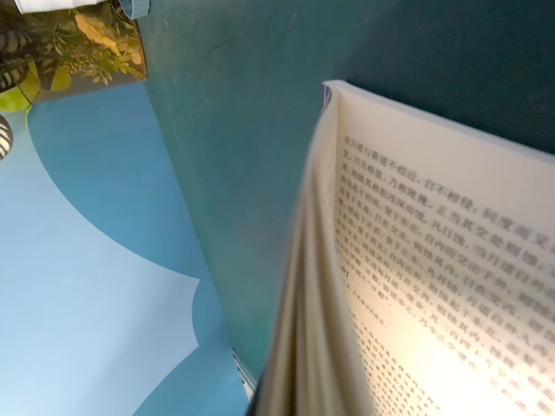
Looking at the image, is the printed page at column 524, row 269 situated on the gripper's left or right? I'd say right.
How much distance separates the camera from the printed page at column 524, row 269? It's 3.3 inches away.
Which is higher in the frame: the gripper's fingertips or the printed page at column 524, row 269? In the frame, the printed page at column 524, row 269 appears higher than the gripper's fingertips.
